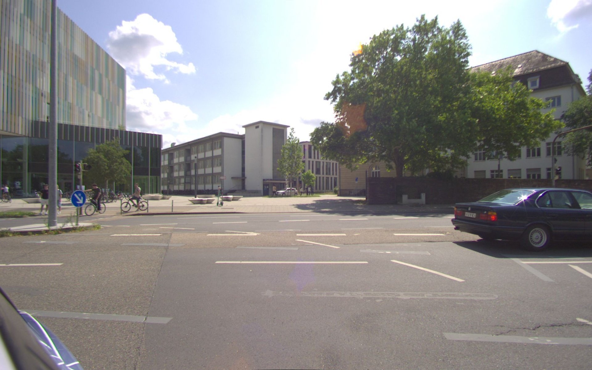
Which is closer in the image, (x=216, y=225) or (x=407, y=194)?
(x=216, y=225)

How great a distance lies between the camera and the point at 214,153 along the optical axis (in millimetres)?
59263

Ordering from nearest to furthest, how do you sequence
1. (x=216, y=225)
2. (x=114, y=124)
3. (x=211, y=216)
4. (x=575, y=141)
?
(x=216, y=225)
(x=211, y=216)
(x=575, y=141)
(x=114, y=124)

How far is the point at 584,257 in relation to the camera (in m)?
6.17

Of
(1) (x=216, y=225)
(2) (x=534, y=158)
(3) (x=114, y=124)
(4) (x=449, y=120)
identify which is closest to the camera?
(1) (x=216, y=225)

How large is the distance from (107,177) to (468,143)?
99.5 feet

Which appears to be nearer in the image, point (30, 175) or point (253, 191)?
point (30, 175)

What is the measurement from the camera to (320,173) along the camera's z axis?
79.8 m

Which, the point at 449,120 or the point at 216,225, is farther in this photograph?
the point at 449,120

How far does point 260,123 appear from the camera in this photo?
53.9 m

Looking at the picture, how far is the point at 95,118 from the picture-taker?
187ft

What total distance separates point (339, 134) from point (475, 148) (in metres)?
11.2

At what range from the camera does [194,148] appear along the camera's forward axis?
6612 centimetres

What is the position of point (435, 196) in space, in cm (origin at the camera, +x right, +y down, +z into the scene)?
(1283, 106, 2739)

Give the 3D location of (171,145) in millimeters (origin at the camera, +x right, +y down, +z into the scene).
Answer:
(-30568, -9634, 78569)

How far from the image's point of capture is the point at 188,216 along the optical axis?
62.2 ft

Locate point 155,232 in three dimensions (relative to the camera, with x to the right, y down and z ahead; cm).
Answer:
(-444, 156, 1007)

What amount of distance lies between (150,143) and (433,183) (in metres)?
42.8

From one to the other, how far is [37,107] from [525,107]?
5515 cm

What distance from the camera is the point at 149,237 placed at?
8934mm

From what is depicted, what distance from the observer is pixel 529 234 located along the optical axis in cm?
679

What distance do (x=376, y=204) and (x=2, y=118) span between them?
43.3 m

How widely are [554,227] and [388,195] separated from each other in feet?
65.8
